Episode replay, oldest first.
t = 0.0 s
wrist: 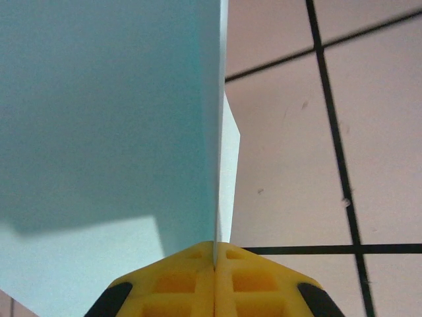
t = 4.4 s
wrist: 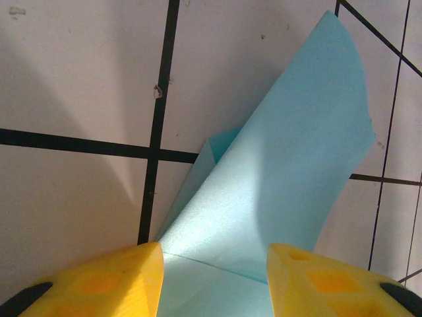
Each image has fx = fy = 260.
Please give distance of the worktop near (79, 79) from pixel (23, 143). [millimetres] 23 millimetres.
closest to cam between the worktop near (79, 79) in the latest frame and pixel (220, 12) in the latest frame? The worktop near (79, 79) in the latest frame.
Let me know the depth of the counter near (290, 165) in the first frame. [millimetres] 135 millimetres.
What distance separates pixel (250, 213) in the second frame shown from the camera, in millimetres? 117 millimetres.
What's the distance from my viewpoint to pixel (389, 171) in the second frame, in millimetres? 217 millimetres.
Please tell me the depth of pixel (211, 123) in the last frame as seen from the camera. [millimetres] 103 millimetres.
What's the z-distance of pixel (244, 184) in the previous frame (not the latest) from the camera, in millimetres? 147 millimetres.
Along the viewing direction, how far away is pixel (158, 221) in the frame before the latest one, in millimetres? 142 millimetres.
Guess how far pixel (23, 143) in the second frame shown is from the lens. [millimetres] 68 millimetres.
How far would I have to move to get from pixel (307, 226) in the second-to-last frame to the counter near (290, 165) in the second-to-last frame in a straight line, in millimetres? 31 millimetres.
